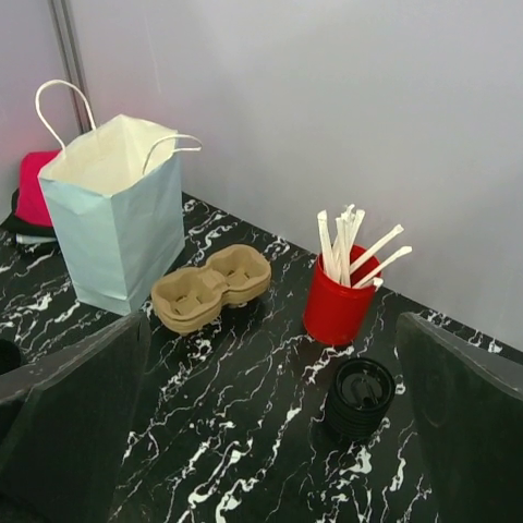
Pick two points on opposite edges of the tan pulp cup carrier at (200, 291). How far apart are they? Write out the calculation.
Physical span ≈ 22.1 cm
Edges: (158, 315), (263, 257)
Span in pixels = √((263 − 158)² + (315 − 257)²) = 120 px
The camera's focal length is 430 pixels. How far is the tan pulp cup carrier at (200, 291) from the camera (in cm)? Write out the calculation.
Distance = focal length × physical span / span in pixels = 430 × 22.1 / 120 = 79.2 cm
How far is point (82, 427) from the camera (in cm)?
9.8
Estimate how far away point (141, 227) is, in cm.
66.2
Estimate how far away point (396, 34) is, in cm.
59.0
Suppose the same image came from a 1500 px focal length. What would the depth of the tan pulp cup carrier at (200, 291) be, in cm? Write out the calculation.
Distance = focal length × physical span / span in pixels = 1500 × 22.1 / 120 = 276.2 cm
